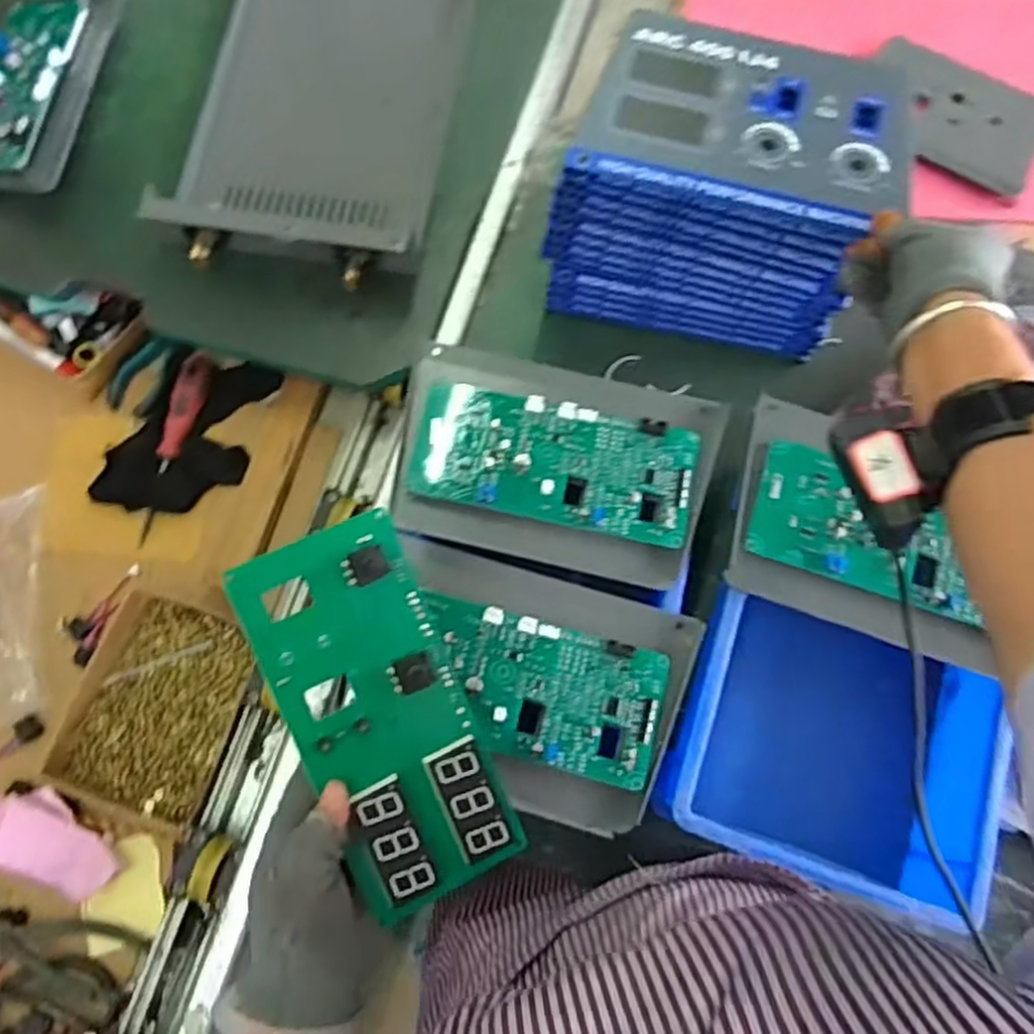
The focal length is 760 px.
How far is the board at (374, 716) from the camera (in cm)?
38.8
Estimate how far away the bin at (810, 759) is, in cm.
53.4
